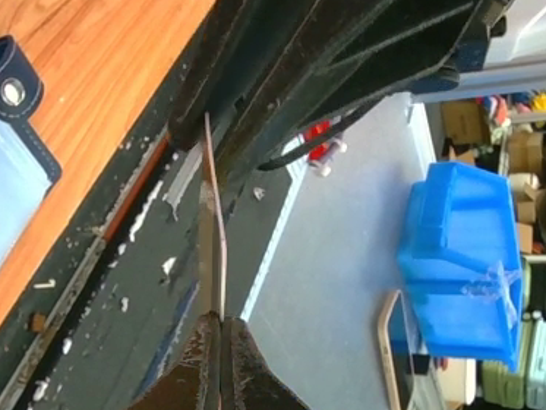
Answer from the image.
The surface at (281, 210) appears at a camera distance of 479 millimetres.
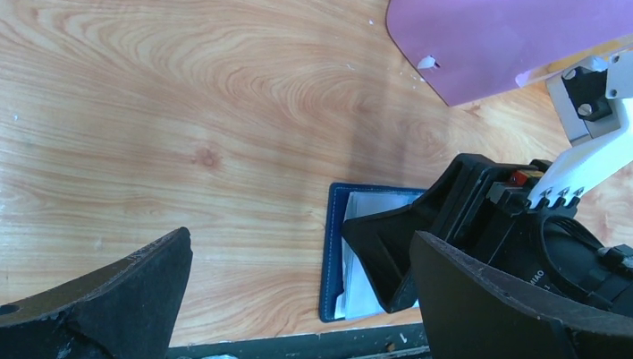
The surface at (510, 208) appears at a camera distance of 184 millimetres.
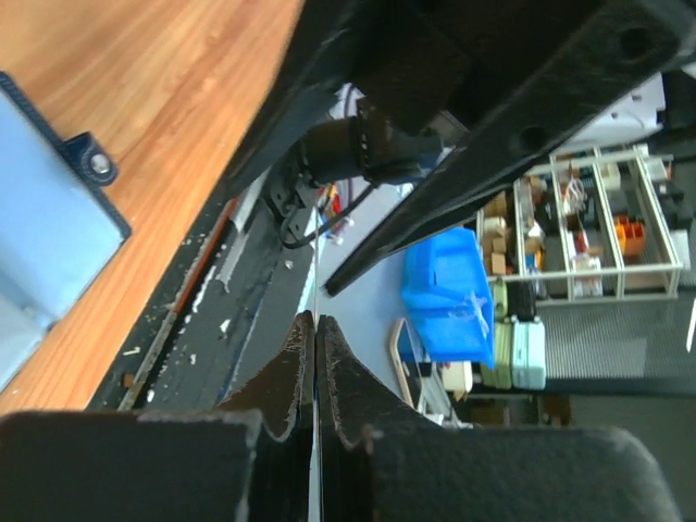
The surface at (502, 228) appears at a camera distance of 4938 millimetres.
